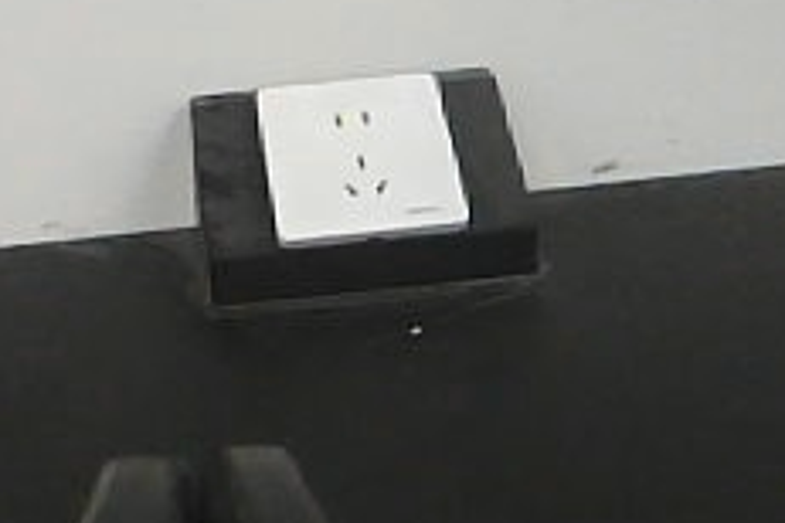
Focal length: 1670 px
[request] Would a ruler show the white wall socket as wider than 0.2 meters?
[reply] No
